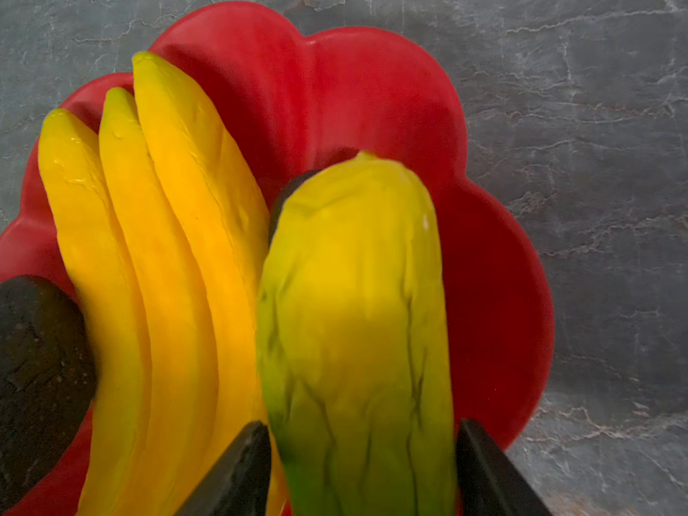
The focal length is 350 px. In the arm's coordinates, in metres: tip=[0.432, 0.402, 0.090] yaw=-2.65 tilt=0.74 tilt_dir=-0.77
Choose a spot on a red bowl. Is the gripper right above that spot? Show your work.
Red bowl: pixel (321, 96)
Going straight down, the gripper lands at: (359, 446)
Offset right in the picture ~ -0.027 m
Offset up in the picture ~ 0.126 m
Picture right, in the arm's axes = (cos(yaw), sin(yaw)) = (cos(-2.65), sin(-2.65)) = (-0.882, -0.472)
Picture up, in the arm's axes = (-sin(yaw), cos(yaw)) = (0.472, -0.882)
Move = offset right * picture right + offset up * picture up = -0.027 * (-0.882, -0.472) + 0.126 * (0.472, -0.882) = (0.083, -0.098) m
Goal = tip + move = (0.432, 0.402) + (0.083, -0.098) = (0.515, 0.304) m
Distance to move = sqrt(0.083**2 + (-0.098)**2) = 0.128 m
Lined up (within 0.02 m)? 0.128 >= 0.02, so no
